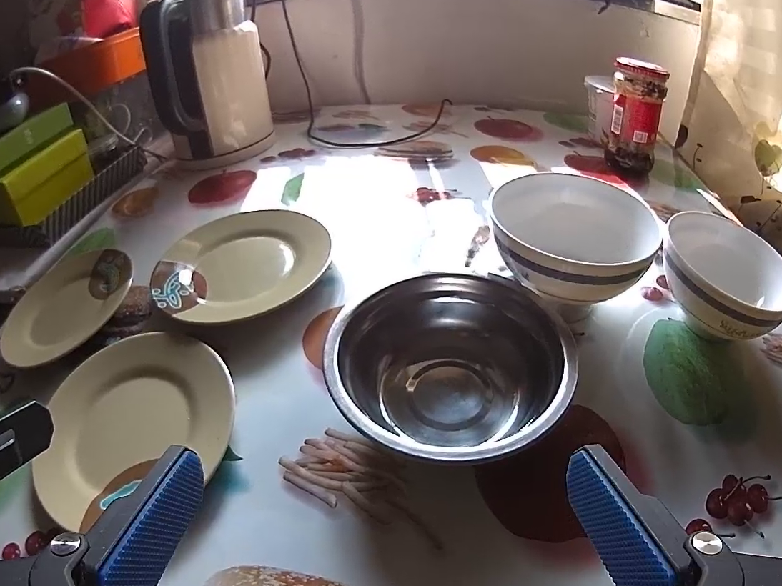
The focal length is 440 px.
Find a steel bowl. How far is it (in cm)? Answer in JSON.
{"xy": [439, 366], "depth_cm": 25.6}
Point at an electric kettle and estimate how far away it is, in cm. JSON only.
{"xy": [197, 38], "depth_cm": 40.3}
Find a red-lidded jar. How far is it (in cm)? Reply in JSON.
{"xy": [638, 83], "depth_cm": 36.7}
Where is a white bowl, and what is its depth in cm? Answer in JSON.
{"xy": [753, 279], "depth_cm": 23.9}
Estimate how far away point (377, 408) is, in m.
0.230
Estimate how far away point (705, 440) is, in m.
0.200
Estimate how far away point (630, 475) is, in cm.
19.4
